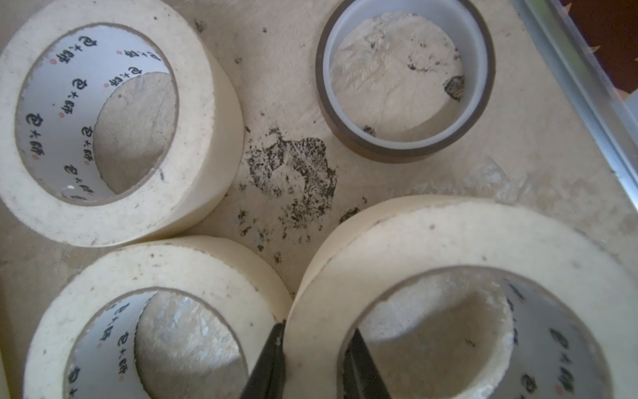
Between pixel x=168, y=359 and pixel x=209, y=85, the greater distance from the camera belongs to pixel x=168, y=359.
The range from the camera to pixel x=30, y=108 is 0.113 m.
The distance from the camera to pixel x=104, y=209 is 0.104 m.
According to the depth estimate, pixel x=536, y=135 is 0.137 m from the camera.
